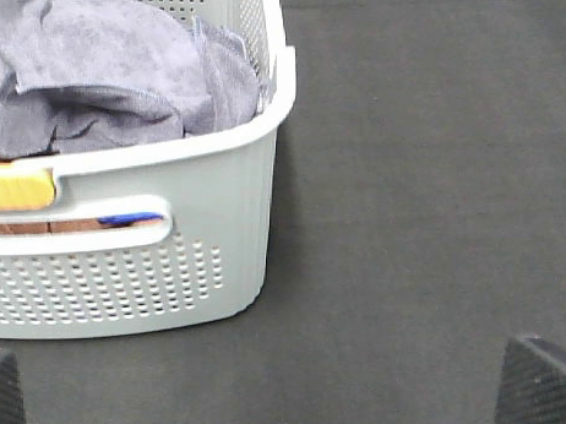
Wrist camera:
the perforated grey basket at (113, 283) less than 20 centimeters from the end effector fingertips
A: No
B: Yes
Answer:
A
